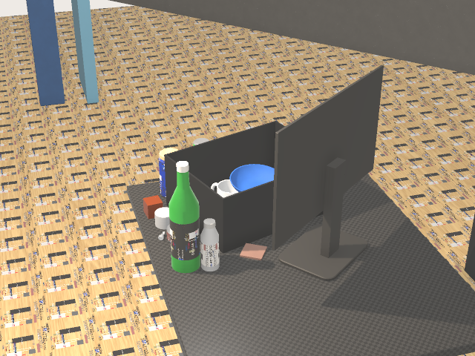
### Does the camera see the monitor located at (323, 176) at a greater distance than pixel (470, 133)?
No

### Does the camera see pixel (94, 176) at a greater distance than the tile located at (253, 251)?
Yes

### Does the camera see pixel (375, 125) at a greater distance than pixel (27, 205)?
No

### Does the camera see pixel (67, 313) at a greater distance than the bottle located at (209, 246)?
Yes

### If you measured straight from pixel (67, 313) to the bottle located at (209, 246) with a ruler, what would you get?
1.29 metres

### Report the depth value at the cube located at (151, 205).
2.22 metres

